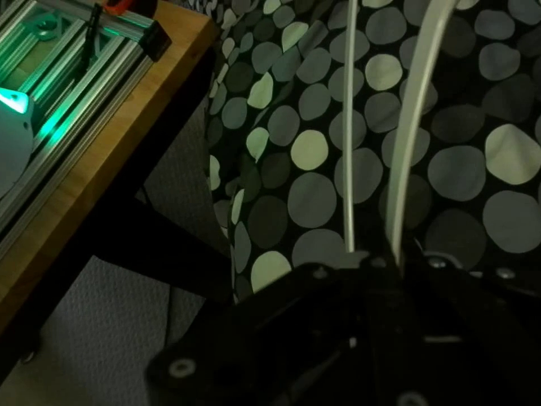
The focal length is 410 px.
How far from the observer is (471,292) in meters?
0.102

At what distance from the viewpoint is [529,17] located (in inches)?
16.09

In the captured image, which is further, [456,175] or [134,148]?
[134,148]

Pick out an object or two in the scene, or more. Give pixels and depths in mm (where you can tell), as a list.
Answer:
- white coat hanger [409, 124]
- bed [312, 200]: 418 mm

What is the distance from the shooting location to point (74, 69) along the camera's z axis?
56.6 cm

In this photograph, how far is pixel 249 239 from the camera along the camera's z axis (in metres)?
0.443

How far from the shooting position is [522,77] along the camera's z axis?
387 millimetres

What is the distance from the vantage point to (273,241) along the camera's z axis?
1.392ft

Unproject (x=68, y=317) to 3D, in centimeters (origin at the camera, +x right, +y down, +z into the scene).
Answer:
(-62.0, 35.5, 133.8)

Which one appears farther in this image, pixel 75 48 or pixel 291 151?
pixel 75 48

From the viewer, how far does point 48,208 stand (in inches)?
20.36

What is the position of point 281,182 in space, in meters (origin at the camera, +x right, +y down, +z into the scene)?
(0.012, -0.021, 0.434)

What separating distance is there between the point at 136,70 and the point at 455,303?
54.2 centimetres

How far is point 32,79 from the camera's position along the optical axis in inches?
22.85

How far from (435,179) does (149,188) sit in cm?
117.7

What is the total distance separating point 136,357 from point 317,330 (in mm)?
1244

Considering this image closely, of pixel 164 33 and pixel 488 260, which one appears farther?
pixel 164 33

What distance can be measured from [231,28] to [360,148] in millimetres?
286
